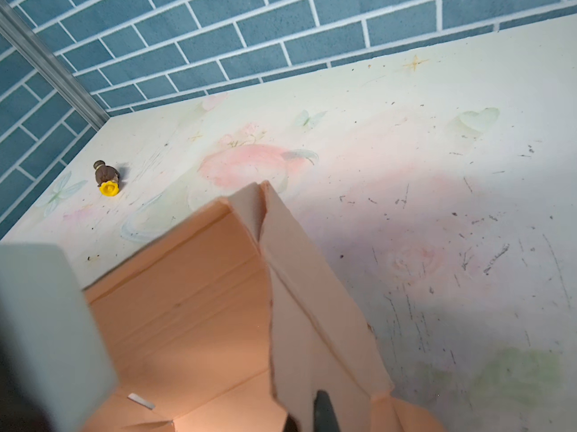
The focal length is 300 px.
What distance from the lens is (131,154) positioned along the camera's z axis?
552 millimetres

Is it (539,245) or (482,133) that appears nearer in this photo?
(539,245)

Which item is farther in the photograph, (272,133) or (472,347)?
(272,133)

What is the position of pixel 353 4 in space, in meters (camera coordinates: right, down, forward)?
(0.087, -0.254, 0.400)

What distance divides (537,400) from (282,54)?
490 millimetres

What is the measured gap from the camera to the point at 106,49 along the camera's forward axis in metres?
0.601

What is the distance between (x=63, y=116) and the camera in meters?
0.692

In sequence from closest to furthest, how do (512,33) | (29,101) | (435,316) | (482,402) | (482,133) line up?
1. (482,402)
2. (435,316)
3. (482,133)
4. (512,33)
5. (29,101)

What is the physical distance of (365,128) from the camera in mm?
343

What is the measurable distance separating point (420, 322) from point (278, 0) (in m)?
0.426

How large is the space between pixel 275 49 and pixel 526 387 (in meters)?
0.488

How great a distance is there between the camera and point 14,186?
2.019 feet

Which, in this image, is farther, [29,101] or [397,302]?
[29,101]

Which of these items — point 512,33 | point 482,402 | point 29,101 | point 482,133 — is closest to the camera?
point 482,402

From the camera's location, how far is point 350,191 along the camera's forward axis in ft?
0.965

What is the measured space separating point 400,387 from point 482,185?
165mm

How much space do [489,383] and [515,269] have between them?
75 mm

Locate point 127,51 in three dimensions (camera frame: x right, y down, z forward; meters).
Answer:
(-0.291, -0.279, 0.589)

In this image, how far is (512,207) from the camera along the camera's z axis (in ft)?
0.717

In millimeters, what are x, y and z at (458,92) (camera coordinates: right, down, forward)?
(184, -123, 319)

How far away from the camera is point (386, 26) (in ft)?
1.328

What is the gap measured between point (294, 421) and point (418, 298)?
0.159m

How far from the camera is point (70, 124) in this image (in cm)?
70.4
